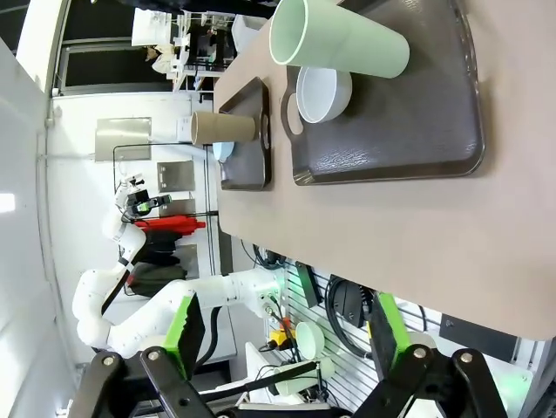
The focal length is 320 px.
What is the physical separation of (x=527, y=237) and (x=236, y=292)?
0.921 m

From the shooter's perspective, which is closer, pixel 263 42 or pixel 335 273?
pixel 335 273

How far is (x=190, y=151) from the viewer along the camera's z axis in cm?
433.2

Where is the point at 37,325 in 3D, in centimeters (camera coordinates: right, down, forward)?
(-281.8, 133.0, 274.8)

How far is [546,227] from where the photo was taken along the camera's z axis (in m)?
0.218

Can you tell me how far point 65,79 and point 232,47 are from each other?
255.1cm

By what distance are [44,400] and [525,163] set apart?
420.2 centimetres

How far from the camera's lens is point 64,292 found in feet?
11.789

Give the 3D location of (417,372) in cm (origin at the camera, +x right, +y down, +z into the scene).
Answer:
(4.2, 4.9, 8.0)

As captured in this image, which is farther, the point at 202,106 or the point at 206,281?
the point at 202,106

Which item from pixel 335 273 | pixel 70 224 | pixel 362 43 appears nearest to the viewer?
pixel 362 43

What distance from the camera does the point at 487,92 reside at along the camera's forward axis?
0.858 feet

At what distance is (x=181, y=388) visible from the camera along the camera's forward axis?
0.254 ft

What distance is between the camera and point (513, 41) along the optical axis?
219 mm

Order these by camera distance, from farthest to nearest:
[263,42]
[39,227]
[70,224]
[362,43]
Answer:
[70,224]
[39,227]
[263,42]
[362,43]

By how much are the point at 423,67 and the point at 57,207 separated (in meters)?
4.495

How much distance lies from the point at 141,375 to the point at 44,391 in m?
4.039

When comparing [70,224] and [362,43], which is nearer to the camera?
[362,43]

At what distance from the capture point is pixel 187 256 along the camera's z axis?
4442mm

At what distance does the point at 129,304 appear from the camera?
4095mm

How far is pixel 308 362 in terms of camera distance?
75.0 centimetres

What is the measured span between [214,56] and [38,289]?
11.060ft

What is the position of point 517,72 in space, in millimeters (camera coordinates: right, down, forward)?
(234, -136, 225)
